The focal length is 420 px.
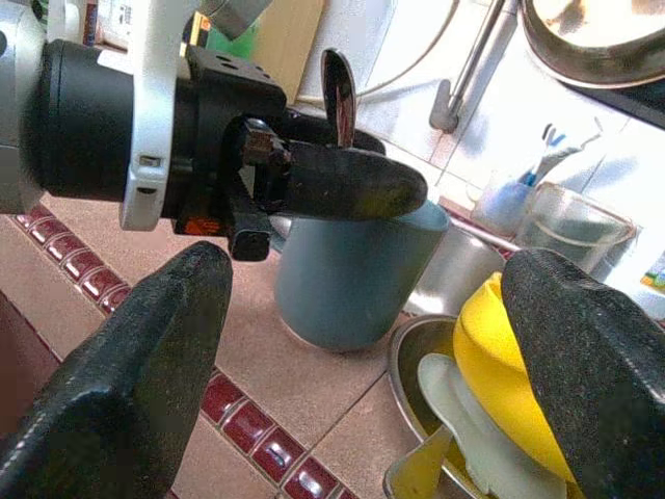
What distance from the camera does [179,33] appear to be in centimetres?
10.9

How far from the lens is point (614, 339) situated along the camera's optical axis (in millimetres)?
63

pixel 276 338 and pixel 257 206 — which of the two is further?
pixel 276 338

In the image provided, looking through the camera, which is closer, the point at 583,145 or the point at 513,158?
the point at 583,145

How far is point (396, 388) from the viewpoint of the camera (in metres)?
0.205

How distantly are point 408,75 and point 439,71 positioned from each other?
0.051m

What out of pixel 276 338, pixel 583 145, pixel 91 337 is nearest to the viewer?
pixel 91 337

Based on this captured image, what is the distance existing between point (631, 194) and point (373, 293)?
52.8cm

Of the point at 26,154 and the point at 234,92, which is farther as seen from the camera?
the point at 234,92

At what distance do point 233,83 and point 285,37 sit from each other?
2.041ft

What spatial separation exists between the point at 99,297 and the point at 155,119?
0.162m

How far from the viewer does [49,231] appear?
26.4 centimetres

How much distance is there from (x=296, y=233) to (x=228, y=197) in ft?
0.366

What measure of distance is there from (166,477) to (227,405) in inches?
5.57

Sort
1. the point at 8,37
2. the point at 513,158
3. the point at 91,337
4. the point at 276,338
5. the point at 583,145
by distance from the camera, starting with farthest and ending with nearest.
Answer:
1. the point at 513,158
2. the point at 583,145
3. the point at 276,338
4. the point at 8,37
5. the point at 91,337

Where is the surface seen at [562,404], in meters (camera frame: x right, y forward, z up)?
(0.040, 0.074, -0.028)

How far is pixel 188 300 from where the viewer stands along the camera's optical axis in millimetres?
73

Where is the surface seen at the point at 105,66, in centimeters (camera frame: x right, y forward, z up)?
(-6.4, 11.5, 4.9)

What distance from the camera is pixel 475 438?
0.633 ft

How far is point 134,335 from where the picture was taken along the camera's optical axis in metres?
0.062

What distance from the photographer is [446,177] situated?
2.303ft

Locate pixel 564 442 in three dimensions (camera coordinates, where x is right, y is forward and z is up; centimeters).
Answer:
(4.0, 7.4, -3.5)

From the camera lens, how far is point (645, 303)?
20.23 inches
